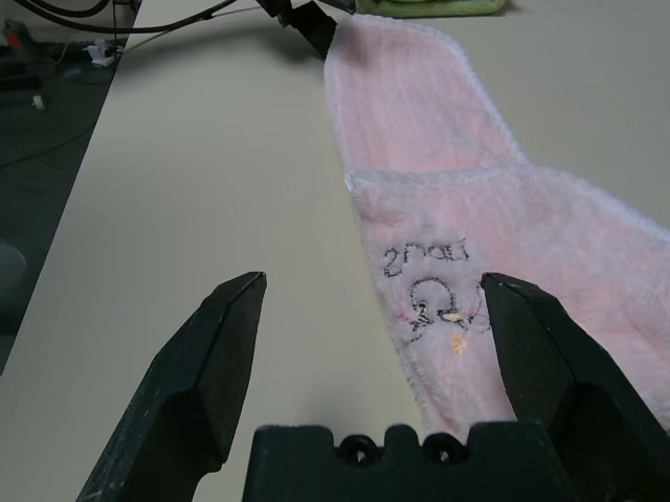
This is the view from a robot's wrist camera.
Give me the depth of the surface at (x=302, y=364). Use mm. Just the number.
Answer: 181
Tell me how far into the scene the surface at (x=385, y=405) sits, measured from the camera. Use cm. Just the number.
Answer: 16.9
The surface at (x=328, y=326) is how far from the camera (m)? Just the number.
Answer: 0.193
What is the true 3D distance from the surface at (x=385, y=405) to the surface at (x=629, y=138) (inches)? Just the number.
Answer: 10.4
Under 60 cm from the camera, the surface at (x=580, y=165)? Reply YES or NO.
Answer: YES.
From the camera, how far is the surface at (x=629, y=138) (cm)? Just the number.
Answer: 28.6
